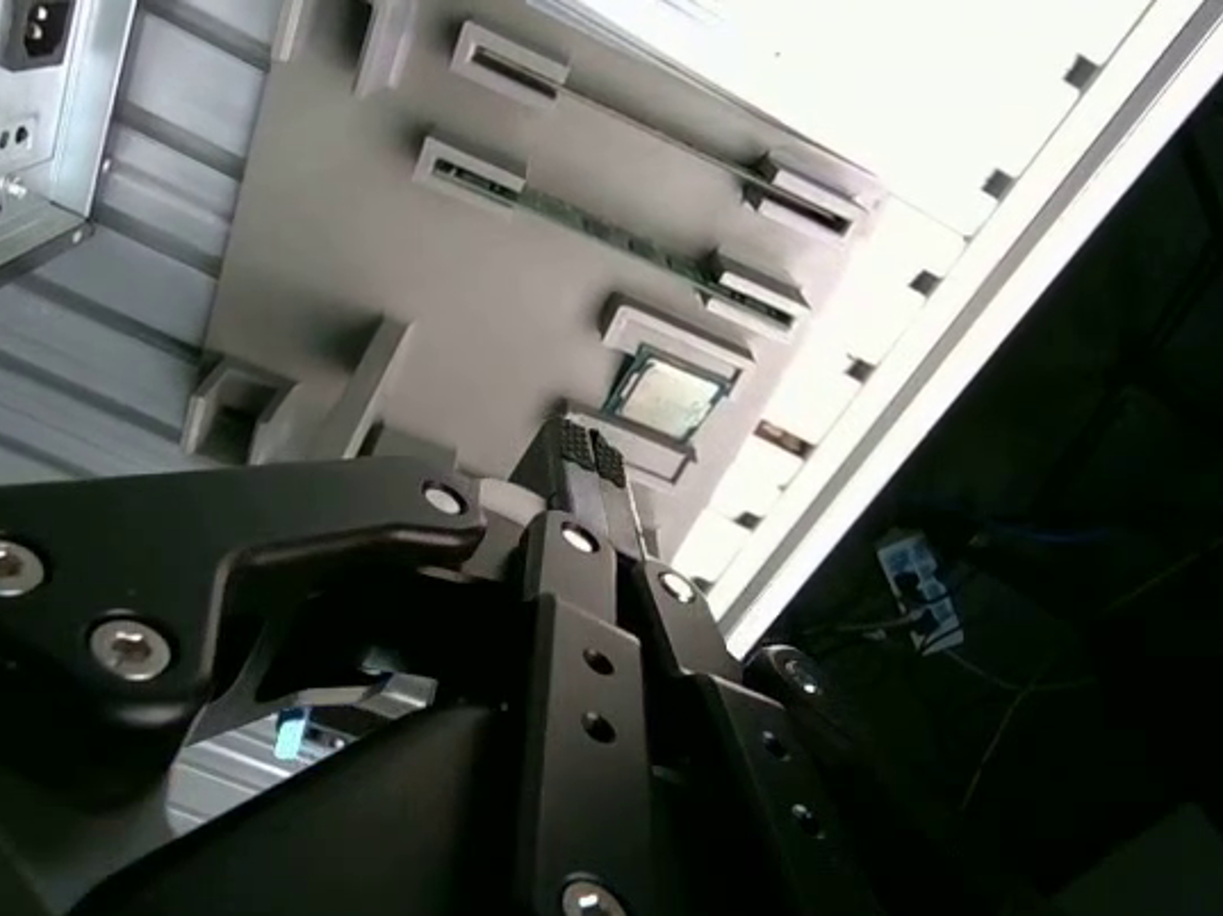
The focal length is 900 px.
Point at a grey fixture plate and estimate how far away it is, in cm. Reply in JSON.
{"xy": [347, 244], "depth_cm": 33.8}
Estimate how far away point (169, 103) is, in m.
0.320
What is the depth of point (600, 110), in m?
0.307
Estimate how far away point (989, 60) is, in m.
0.300
